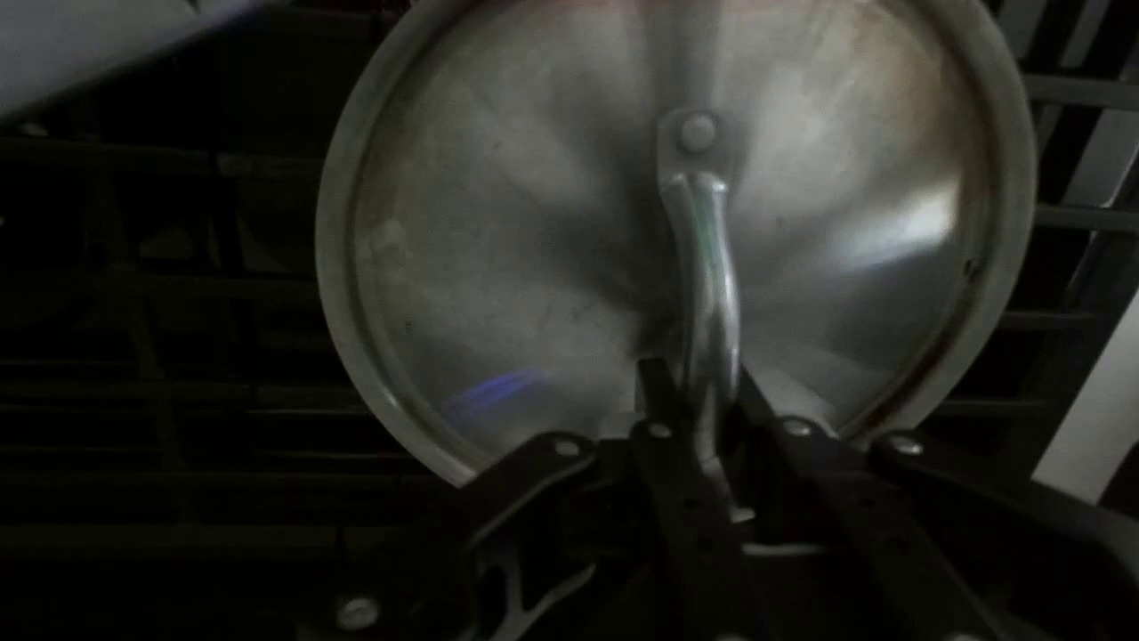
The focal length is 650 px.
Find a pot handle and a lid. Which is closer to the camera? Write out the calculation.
Pot handle: at (694, 141), depth ~ 14.8 cm
Lid: at (500, 261), depth ~ 16.9 cm
Depths: 14.8 < 16.9
Answer: pot handle
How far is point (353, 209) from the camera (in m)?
0.166
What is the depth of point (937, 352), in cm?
17.8
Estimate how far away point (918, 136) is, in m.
0.157
